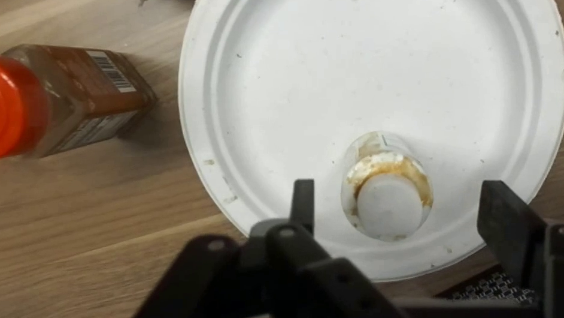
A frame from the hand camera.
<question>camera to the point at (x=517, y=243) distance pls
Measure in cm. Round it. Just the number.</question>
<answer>13</answer>
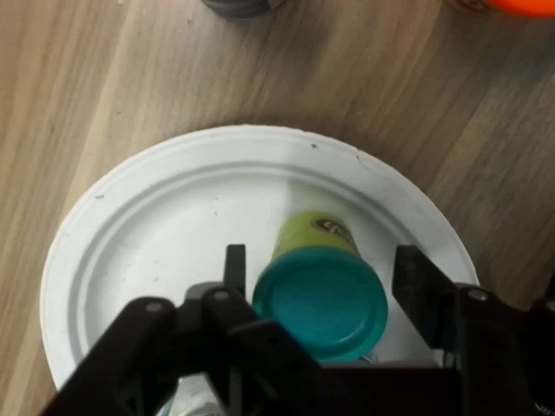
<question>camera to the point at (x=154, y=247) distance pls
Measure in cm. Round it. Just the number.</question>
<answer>21</answer>
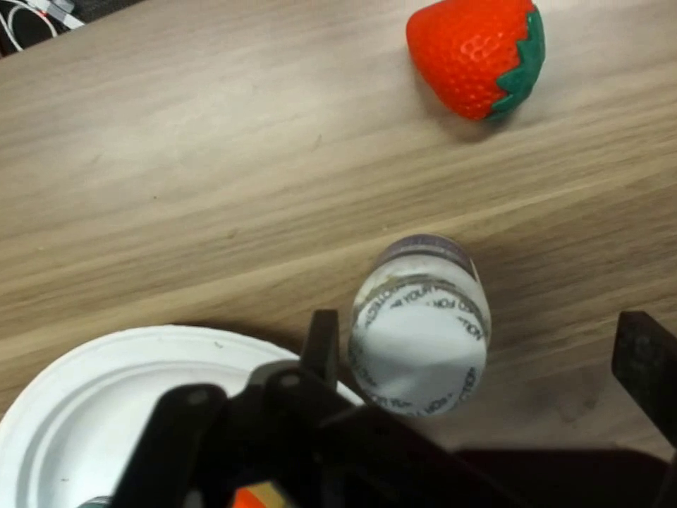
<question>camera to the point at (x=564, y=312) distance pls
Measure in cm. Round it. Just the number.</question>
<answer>22</answer>
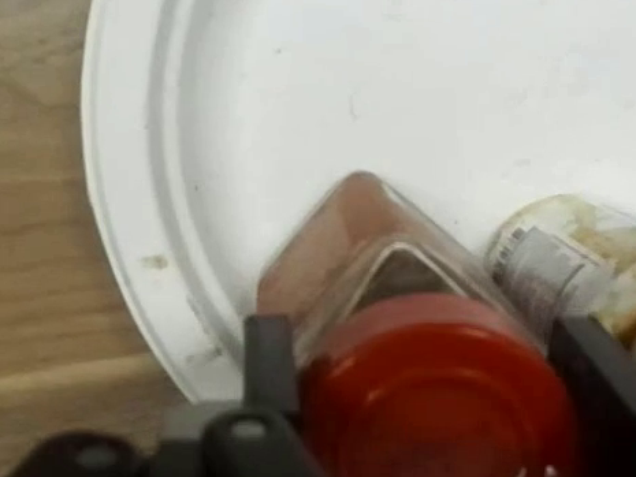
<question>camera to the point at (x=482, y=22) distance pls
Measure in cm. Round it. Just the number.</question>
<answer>25</answer>
